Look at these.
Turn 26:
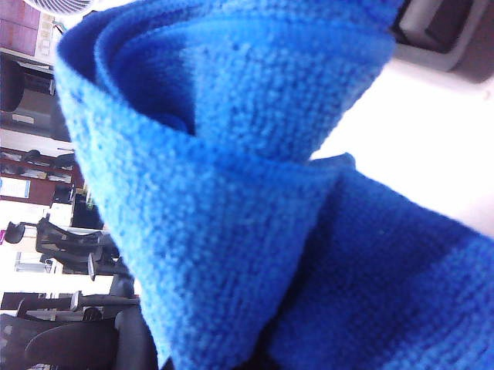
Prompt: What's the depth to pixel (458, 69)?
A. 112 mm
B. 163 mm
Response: A. 112 mm

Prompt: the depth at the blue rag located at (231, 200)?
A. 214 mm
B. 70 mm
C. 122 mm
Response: B. 70 mm

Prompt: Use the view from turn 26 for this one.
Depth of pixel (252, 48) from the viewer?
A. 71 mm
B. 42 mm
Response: A. 71 mm

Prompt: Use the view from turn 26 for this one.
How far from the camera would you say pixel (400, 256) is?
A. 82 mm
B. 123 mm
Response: A. 82 mm

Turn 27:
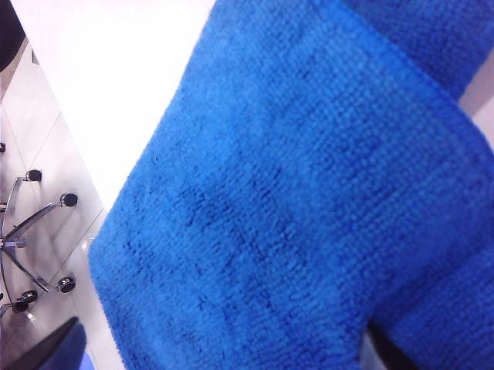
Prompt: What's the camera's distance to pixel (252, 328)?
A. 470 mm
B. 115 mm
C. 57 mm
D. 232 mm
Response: B. 115 mm

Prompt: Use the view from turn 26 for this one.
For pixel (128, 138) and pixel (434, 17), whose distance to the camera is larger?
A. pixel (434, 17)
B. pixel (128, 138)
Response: A. pixel (434, 17)

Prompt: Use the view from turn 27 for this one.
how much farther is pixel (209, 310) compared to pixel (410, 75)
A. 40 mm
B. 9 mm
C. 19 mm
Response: A. 40 mm

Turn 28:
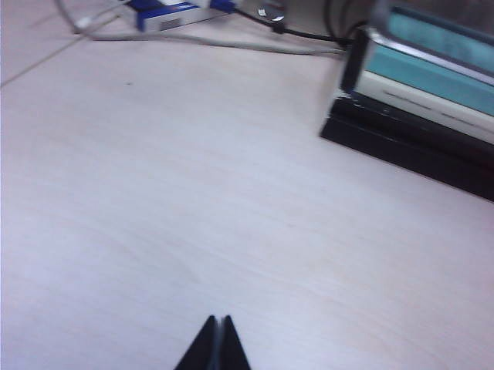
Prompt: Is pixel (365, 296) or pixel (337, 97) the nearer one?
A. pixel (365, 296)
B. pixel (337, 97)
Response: A. pixel (365, 296)

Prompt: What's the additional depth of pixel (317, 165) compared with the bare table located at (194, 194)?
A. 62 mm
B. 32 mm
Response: A. 62 mm

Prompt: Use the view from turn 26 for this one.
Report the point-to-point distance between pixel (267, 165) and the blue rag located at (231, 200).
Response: 10 mm

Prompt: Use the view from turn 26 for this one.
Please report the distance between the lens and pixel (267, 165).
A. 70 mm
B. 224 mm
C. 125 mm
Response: A. 70 mm

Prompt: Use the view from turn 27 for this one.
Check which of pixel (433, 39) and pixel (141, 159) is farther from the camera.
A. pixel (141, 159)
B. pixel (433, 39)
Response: A. pixel (141, 159)

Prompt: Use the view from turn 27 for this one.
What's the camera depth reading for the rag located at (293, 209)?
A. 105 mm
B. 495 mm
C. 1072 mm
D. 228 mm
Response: A. 105 mm

